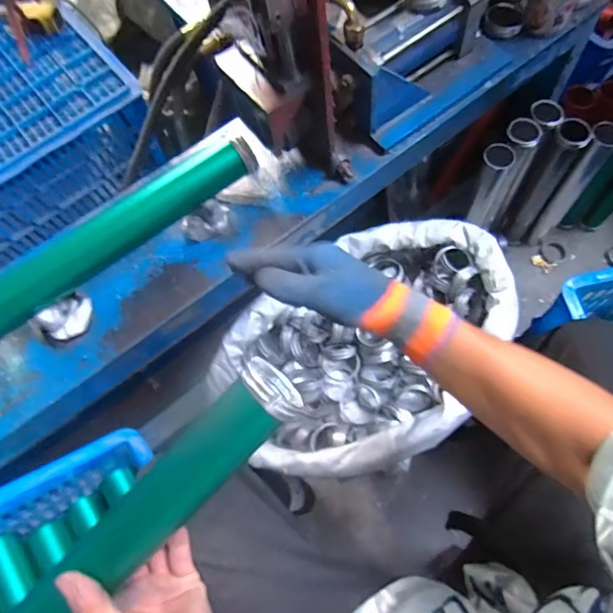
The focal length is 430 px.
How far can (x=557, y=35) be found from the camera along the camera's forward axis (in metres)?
0.622

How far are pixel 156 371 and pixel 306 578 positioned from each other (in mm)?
651

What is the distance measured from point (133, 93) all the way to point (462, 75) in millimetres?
579

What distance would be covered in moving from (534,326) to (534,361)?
16.38 inches

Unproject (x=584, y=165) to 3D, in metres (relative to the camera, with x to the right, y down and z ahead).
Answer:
(0.523, -0.265, 0.779)

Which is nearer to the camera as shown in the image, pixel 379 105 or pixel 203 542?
pixel 203 542

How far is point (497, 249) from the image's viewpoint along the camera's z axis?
596mm

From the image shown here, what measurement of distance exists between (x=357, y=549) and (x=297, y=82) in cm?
81.4

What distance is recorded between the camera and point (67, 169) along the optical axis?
33.82 inches

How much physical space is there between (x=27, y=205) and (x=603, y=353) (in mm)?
974

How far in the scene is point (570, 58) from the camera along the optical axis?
0.709 meters

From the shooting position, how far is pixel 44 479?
0.600m

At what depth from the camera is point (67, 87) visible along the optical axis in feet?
2.770

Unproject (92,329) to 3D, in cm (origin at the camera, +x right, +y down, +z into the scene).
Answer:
(-25.1, 2.8, 53.5)

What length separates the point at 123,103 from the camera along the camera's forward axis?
0.822 m

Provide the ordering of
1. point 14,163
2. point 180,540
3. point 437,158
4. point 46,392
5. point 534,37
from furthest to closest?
point 437,158 > point 14,163 > point 534,37 > point 46,392 > point 180,540

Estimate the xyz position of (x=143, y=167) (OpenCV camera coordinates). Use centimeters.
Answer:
(-33.0, -28.4, 92.2)

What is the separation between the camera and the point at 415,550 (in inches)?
32.70

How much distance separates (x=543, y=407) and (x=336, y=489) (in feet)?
2.034

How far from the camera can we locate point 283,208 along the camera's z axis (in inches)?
22.56

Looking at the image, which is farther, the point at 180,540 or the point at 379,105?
the point at 379,105

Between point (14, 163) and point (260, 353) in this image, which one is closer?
point (260, 353)

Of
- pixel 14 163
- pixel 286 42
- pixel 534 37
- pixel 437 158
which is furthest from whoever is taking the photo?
pixel 437 158
